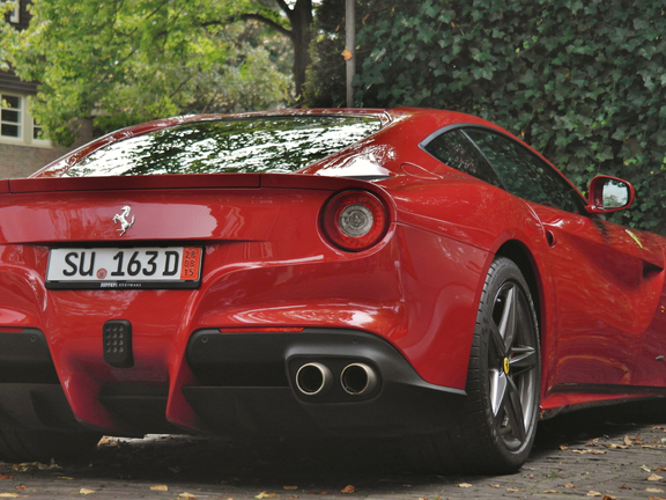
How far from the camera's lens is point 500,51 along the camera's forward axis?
9.09 meters

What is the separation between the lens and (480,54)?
904cm

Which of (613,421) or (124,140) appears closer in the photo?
(124,140)

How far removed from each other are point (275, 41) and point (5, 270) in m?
39.5

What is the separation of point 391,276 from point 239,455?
1.67 metres

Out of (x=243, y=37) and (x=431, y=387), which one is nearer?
(x=431, y=387)

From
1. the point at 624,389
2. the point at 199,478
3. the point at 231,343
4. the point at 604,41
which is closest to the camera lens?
the point at 231,343

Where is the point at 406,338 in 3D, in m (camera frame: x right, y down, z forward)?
(0.24, 0.29, 3.23)

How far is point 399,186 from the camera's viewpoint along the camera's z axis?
338cm

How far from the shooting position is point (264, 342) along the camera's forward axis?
3.20m

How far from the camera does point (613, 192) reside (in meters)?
5.33

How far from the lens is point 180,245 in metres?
3.32

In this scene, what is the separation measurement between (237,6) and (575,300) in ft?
51.6

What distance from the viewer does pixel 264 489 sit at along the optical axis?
142 inches

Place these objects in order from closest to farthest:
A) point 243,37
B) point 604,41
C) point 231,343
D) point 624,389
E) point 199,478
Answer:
point 231,343
point 199,478
point 624,389
point 604,41
point 243,37

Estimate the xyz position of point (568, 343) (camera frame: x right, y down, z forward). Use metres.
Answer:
(1.04, 0.41, 4.43)

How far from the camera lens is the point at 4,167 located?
29255 millimetres

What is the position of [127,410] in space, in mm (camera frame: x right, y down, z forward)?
(-714, 557, 3460)

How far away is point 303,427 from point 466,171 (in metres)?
1.29

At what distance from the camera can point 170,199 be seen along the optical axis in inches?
132

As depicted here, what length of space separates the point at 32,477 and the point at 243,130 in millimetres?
1640

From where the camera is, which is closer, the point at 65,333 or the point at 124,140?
the point at 65,333

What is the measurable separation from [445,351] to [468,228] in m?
0.49
